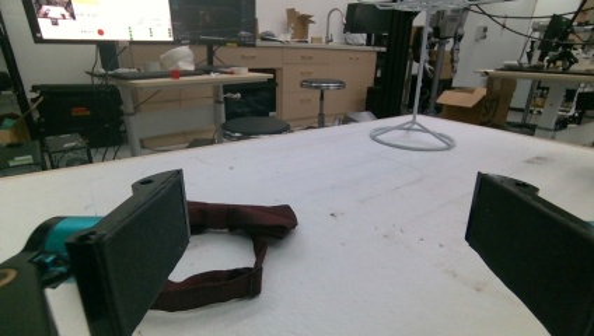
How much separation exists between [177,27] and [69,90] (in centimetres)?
116.7

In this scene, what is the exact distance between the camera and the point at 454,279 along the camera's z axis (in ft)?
0.64

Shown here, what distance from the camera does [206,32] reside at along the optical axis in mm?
1795

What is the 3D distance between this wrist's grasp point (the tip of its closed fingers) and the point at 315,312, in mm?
91

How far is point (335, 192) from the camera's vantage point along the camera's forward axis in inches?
12.28

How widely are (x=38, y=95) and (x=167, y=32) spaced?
1.28m

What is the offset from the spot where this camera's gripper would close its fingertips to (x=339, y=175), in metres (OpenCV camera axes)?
(0.040, 0.002, 0.241)

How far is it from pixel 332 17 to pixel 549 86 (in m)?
2.31

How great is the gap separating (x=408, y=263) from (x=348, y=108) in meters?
3.33

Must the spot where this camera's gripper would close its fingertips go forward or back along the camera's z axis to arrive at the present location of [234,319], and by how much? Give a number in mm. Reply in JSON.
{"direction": "forward", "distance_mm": 49}

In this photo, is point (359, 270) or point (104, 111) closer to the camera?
point (359, 270)

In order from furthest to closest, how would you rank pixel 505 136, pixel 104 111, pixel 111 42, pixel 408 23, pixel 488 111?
pixel 104 111
pixel 488 111
pixel 408 23
pixel 111 42
pixel 505 136

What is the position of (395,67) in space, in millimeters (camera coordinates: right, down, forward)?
(696, -707, 2140)

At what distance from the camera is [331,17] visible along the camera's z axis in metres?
3.36

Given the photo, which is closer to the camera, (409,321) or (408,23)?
(409,321)

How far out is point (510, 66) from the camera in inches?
73.91

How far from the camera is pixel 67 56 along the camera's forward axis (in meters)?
2.45

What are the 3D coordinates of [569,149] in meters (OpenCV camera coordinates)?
(0.437, -0.030, 0.484)

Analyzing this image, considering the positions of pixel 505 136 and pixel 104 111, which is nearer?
pixel 505 136

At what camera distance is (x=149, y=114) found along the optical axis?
1722 millimetres

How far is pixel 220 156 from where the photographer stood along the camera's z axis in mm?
411

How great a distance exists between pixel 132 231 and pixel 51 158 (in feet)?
5.53

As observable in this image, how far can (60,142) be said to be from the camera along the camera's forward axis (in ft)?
4.86

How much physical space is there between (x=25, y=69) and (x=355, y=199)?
303.2 centimetres

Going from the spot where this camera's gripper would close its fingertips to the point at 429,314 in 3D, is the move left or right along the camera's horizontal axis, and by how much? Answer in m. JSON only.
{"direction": "right", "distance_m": 0.064}

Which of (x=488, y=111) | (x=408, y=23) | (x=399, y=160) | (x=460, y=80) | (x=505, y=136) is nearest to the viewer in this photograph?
(x=399, y=160)

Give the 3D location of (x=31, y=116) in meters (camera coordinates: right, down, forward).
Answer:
(-1.740, -0.335, 1.976)
